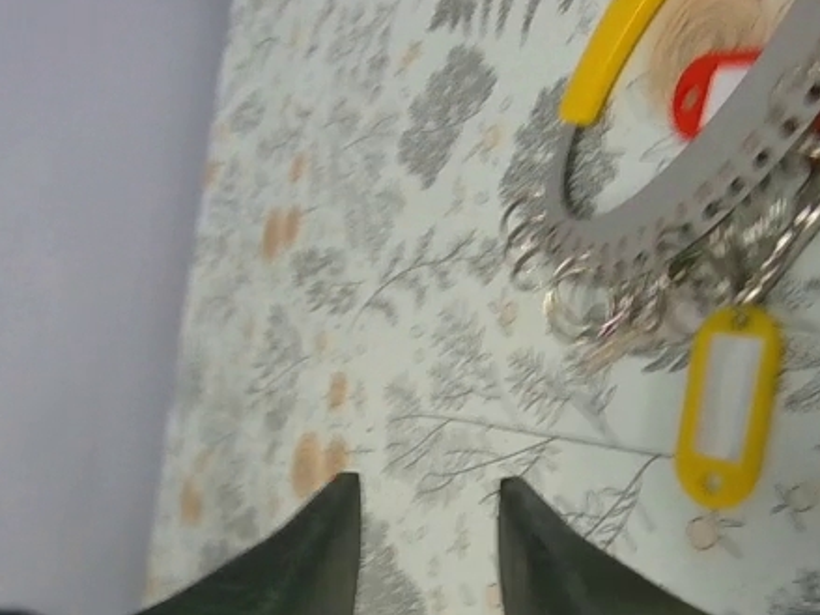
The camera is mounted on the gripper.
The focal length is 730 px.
(1) From the camera's view, the space between the yellow-tagged key at (735, 346) and the yellow grip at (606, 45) lies on which side of the yellow-tagged key at (735, 346), left or right?
Solution: left
(2) Would a robot be mistaken if it reported that the yellow grip appears right of the yellow-tagged key at (735, 346) in the camera image?
Solution: yes
(3) If rows were numbered upward starting from the bottom edge, which of the yellow-tagged key at (735, 346) or the yellow grip would be in a higher-numbered row?
Solution: the yellow grip
